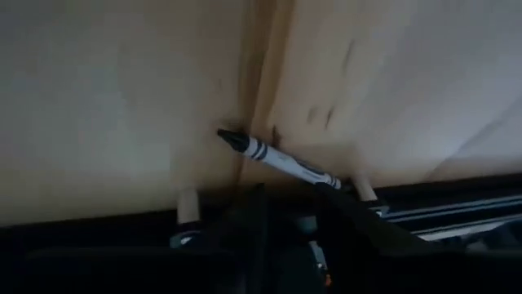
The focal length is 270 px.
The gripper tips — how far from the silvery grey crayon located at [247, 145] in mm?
26 mm.

